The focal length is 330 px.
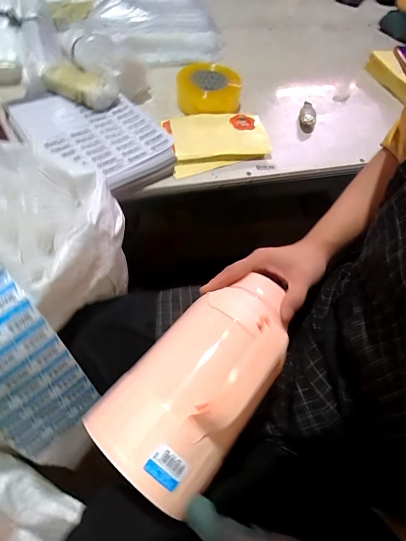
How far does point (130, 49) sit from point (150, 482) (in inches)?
31.79

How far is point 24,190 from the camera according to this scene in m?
0.45

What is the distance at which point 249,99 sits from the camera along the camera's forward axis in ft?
2.44

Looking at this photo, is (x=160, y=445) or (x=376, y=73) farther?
(x=376, y=73)

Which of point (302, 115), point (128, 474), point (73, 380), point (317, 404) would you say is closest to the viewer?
point (128, 474)

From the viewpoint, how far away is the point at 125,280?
54.7 cm

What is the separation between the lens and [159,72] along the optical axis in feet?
2.47

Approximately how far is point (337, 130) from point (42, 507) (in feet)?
2.93

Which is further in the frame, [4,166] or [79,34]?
[79,34]

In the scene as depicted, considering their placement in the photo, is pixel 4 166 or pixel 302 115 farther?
pixel 302 115

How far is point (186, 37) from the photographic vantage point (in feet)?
2.66

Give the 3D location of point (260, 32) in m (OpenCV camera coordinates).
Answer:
(0.160, -0.659, 0.907)

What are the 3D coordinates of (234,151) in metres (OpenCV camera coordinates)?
(0.062, -0.232, 0.636)

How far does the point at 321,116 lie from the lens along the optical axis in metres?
0.72

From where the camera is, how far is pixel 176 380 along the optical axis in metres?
0.32

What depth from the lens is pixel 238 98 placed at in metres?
0.70

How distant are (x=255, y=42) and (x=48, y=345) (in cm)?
92.2

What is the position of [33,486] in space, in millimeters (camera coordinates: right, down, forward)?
(-278, 354, 538)

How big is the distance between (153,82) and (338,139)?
0.42 m

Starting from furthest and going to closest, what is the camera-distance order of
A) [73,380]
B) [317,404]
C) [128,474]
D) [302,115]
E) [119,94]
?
[302,115]
[119,94]
[73,380]
[317,404]
[128,474]

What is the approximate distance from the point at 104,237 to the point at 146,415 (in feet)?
0.74

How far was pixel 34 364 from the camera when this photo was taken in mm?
367

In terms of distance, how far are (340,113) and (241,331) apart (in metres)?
0.64
